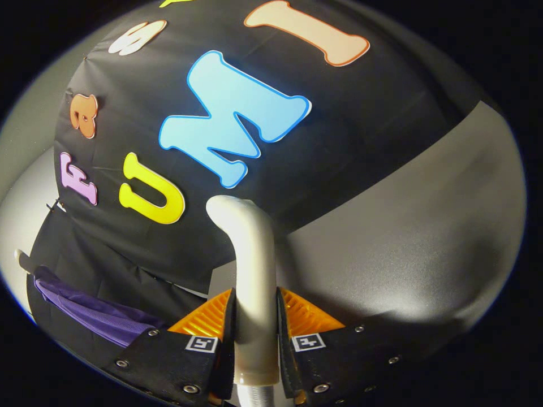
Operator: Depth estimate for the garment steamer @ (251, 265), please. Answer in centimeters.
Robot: 12.4cm
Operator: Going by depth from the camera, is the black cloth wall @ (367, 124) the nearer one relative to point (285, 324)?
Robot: no
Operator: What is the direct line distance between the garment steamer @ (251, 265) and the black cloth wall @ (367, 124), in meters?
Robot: 0.423m
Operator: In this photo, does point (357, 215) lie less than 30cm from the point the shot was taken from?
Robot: yes
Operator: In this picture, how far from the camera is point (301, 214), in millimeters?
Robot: 563mm
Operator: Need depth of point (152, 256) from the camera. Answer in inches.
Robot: 30.5in
